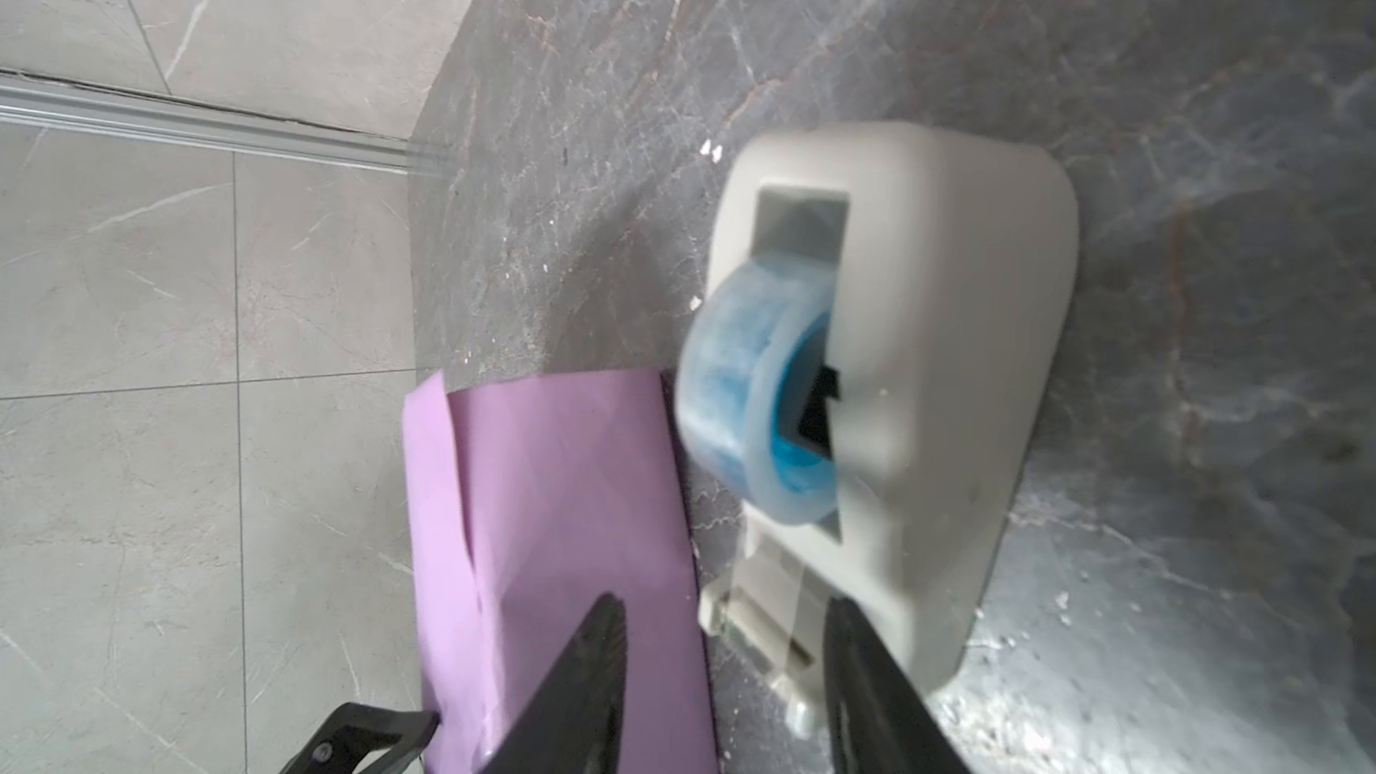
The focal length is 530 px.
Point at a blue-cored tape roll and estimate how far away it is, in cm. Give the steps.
Location: (750, 360)
Opposite edges: (675, 388), (809, 388)
Size in the image = 809 - 675 = 134 px
Physical size ≈ 2.4 cm
Depth = focal length * physical size / size in the image = 530 * 2.4 / 134 = 9.5 cm
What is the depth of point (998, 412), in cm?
9.8
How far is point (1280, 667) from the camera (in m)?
0.083
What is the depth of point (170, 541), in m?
0.584
